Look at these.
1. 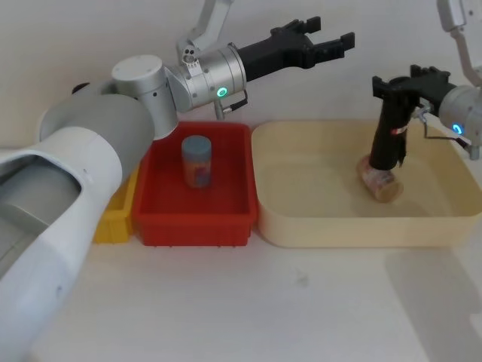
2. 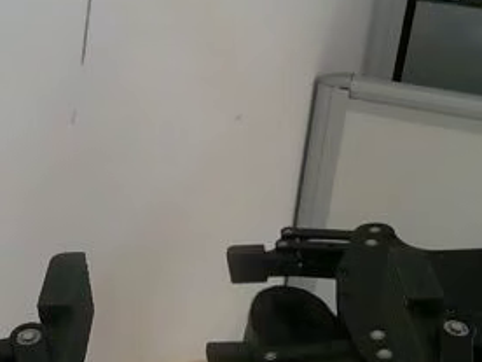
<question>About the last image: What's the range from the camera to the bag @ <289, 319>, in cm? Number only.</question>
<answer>29.1</answer>
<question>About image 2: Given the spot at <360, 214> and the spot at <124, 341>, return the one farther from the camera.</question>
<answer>spot at <360, 214></answer>
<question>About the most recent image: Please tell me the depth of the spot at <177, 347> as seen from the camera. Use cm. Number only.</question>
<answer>52.0</answer>
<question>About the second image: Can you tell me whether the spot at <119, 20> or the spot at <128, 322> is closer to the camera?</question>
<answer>spot at <119, 20></answer>
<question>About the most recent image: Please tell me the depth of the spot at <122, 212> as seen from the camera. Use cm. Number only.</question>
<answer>37.9</answer>
